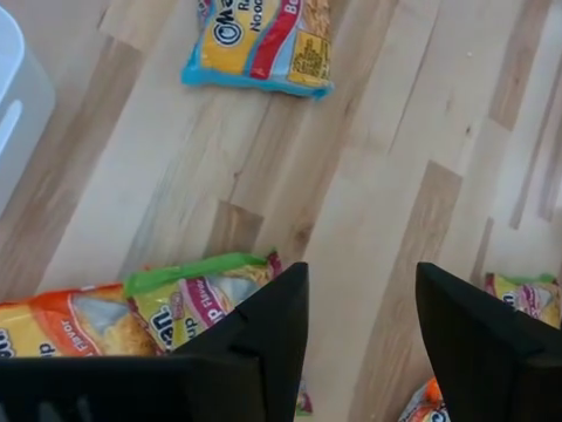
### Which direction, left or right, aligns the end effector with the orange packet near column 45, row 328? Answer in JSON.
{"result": "left"}

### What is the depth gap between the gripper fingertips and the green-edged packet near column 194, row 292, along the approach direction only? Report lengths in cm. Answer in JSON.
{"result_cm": 13.4}

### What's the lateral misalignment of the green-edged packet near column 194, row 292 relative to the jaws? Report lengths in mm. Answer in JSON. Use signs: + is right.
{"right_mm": -104}

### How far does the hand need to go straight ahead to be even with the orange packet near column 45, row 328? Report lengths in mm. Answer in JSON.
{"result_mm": 101}

